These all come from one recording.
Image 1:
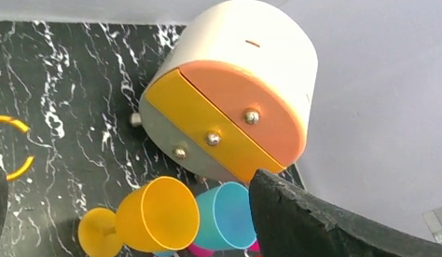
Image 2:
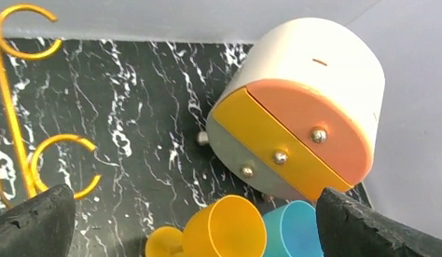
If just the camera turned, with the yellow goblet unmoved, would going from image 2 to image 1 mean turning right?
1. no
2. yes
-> 2.
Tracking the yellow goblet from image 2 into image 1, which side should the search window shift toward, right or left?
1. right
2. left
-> 2.
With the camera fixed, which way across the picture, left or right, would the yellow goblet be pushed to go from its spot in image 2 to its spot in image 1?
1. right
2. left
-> 2.
